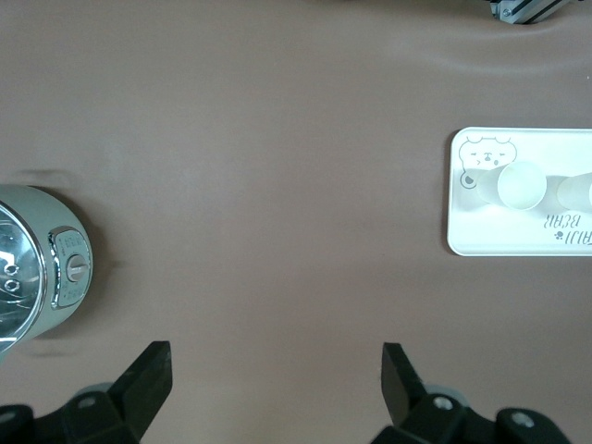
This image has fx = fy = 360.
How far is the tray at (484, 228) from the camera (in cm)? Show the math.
Physical size ≈ 22.2 cm
Opposite edges: (519, 129), (519, 255)
Size in pixels = 255 - 129 = 126 px
Distance from the camera = focal length * physical size / size in pixels = 360 * 22.2 / 126 = 63.4 cm
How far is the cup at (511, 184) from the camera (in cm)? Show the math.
Physical size ≈ 6.9 cm
Opposite edges: (511, 163), (511, 208)
Size in pixels = 208 - 163 = 45 px
Distance from the camera = focal length * physical size / size in pixels = 360 * 6.9 / 45 = 55.2 cm
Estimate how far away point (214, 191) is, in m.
0.611
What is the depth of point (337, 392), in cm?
64.7
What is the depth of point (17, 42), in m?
0.582
